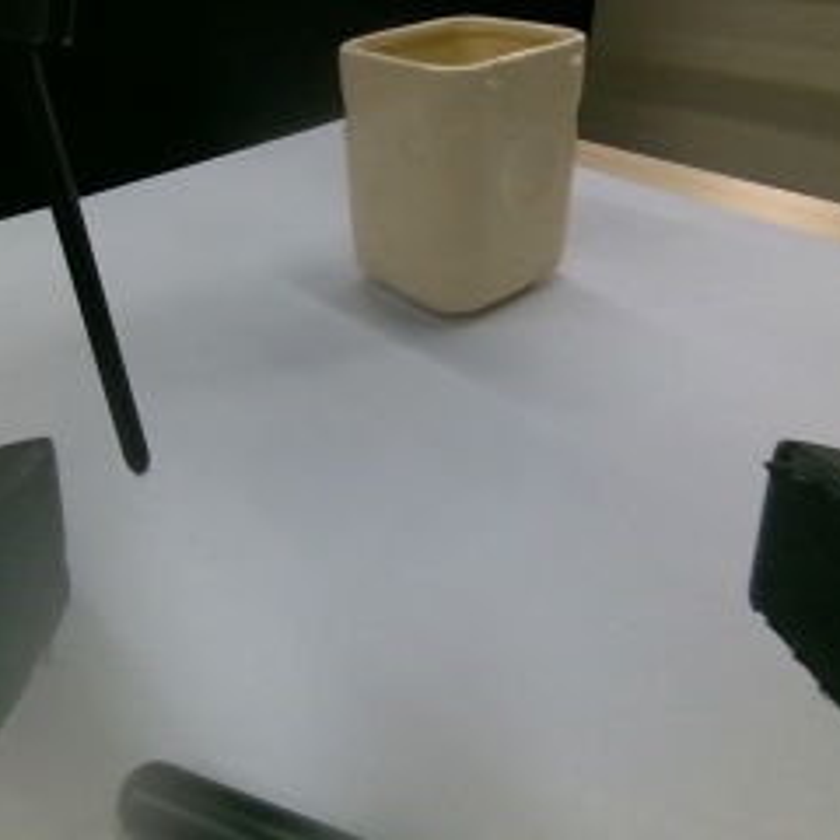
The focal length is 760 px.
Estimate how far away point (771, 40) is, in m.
1.277
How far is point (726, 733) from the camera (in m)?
0.180
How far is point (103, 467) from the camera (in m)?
0.280
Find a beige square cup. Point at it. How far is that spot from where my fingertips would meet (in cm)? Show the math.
Where the fingertips would meet: pixel (401, 463), depth ≈ 11.2 cm
Beige square cup: pixel (460, 82), depth ≈ 27.9 cm
Ahead = object depth − fingertip depth = 27.9 − 11.2 = 16.7 cm
Right of the fingertips ≈ 3.5 cm
Down from the fingertips ≈ -13.0 cm
Distance = √(ahead² + right² + down²) = √(16.7² + 3.5² + (-13.0)²) = 21.5 cm
